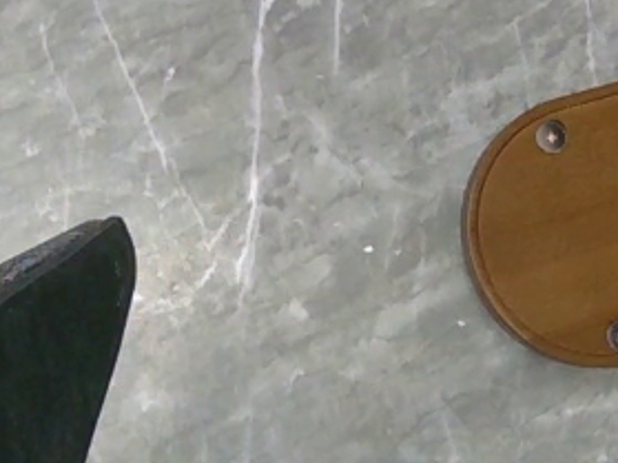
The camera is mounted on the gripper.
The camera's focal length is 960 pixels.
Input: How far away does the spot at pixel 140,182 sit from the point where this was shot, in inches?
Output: roughly 14.2in
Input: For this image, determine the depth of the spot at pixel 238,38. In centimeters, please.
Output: roughly 36.8cm
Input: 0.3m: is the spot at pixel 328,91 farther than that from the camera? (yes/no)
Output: yes
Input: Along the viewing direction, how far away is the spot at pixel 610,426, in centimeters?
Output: roughly 36.1cm
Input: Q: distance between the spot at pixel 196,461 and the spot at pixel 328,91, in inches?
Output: roughly 5.6in
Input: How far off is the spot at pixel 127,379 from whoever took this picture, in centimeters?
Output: roughly 35.4cm
